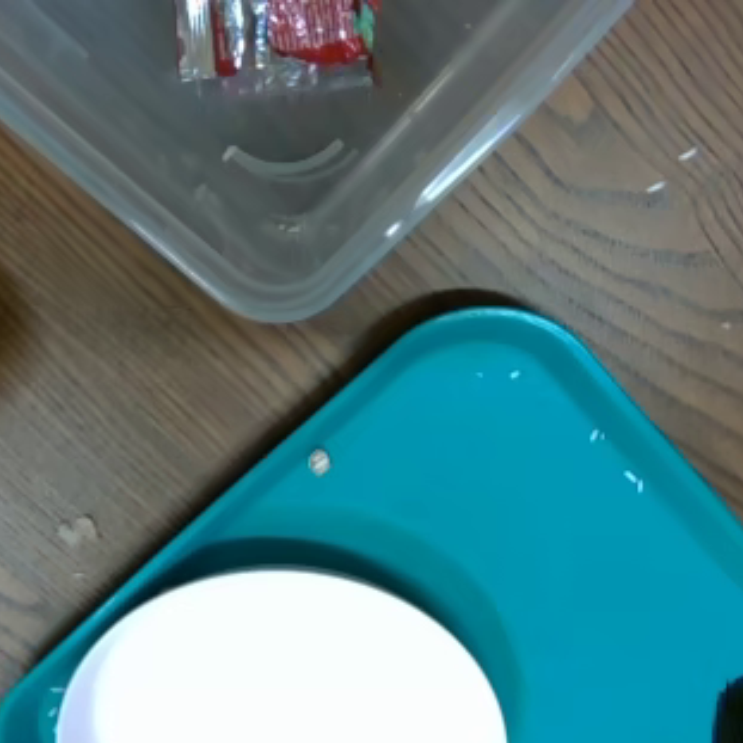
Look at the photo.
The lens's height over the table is 28.4 cm.
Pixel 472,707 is 1.8 cm above the table.
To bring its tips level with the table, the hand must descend 20.5 cm.
